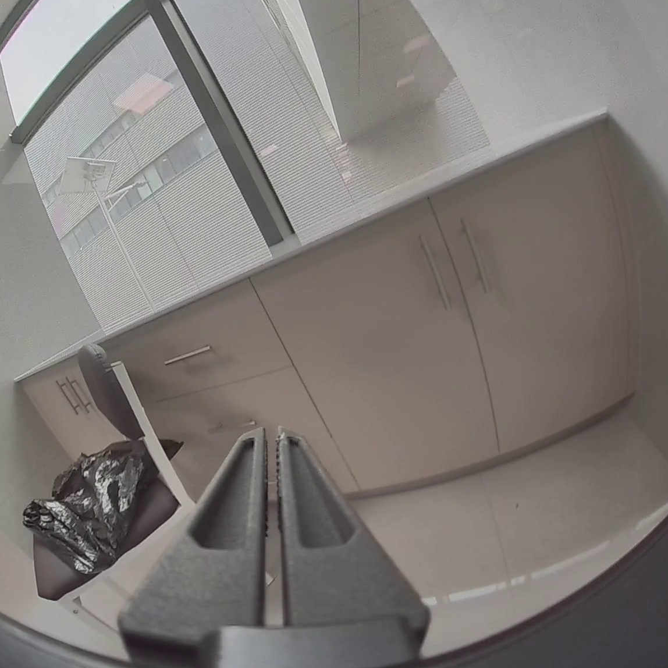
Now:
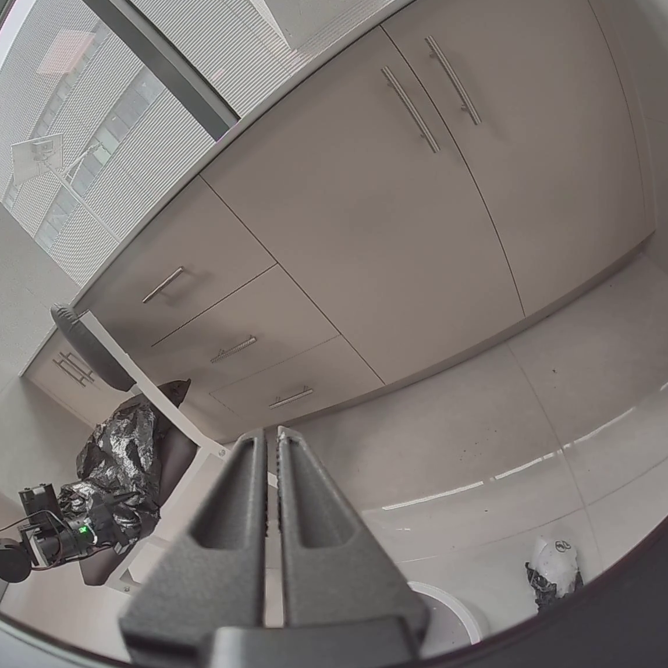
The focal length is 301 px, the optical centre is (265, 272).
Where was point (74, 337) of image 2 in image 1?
[101, 380]
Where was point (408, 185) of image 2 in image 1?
[419, 330]
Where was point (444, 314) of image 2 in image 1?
[426, 440]
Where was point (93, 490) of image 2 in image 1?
[66, 513]
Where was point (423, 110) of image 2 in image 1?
[445, 273]
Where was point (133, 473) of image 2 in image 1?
[108, 510]
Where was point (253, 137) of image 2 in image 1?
[302, 262]
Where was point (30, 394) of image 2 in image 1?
[19, 402]
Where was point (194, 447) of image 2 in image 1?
[176, 504]
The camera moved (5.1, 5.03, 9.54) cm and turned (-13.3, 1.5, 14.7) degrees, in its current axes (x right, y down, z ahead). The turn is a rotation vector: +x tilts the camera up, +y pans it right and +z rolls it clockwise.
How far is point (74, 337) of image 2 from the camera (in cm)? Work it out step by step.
In image 1: (101, 380)
Lens distortion: too large to triangulate
Estimated depth: about 45.5 cm
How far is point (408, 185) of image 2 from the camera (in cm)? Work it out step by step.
In image 1: (419, 330)
Lens distortion: too large to triangulate
Estimated depth: about 46.2 cm
